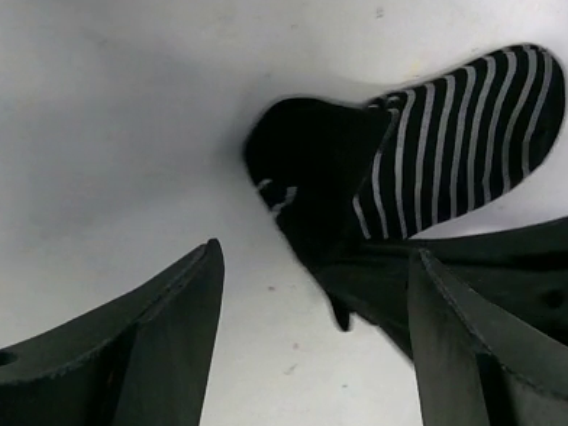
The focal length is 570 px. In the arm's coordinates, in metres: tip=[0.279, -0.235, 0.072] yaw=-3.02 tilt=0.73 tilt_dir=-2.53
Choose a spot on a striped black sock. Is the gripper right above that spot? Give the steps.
Striped black sock: pixel (462, 139)
Spot straight below the gripper: (209, 167)
Gap right in the picture ≈ 0.117 m
Gap up in the picture ≈ -0.020 m, ignoring height (the point only appears above the landing spot because of the viewpoint)
Picture right, in the arm's axes = (cos(yaw), sin(yaw)) = (cos(-3.02), sin(-3.02)) = (-0.993, -0.121)
Picture up, in the arm's axes = (-sin(yaw), cos(yaw)) = (0.121, -0.993)
Move = gap right × picture right + gap up × picture up = 0.117 × (-0.993, -0.121) + (-0.020) × (0.121, -0.993) = (-0.119, 0.006) m
New position = tip + move = (0.279, -0.235) + (-0.119, 0.006) = (0.160, -0.229) m
Distance to move = √((-0.119)² + 0.006²) = 0.119 m
Lined up (within 0.02 m)? 0.119 ≥ 0.02, so no
